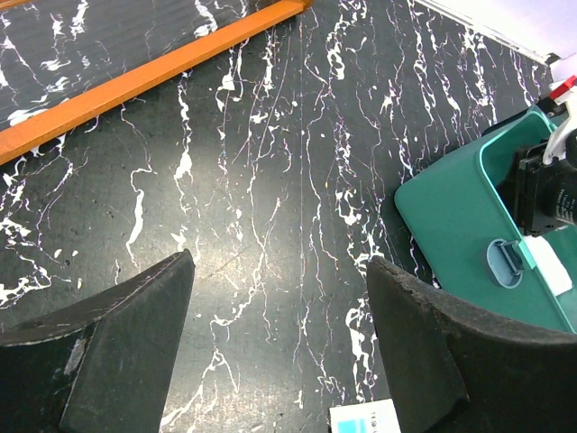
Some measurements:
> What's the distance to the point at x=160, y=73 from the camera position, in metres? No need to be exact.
Its depth is about 0.32 metres.
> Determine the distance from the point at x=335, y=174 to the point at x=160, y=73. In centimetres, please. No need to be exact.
They're about 21 centimetres apart.
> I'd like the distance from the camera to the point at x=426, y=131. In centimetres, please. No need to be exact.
Roughly 50 centimetres from the viewpoint.
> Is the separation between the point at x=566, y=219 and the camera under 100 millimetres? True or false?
False.
